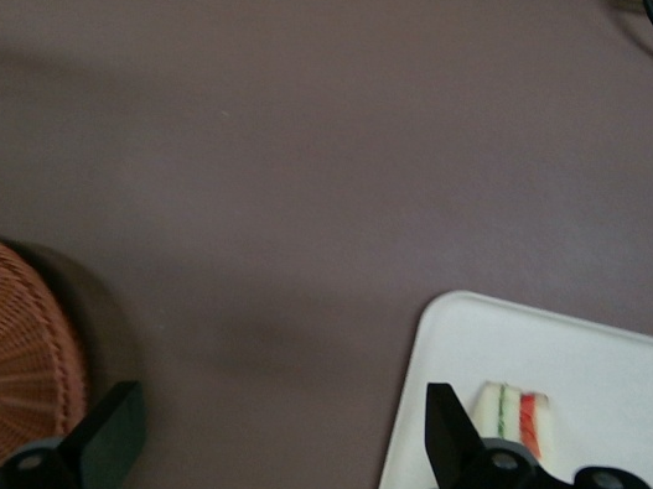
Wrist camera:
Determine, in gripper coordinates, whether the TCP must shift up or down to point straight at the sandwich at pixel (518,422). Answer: Down
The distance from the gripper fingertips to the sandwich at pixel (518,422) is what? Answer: About 284 mm
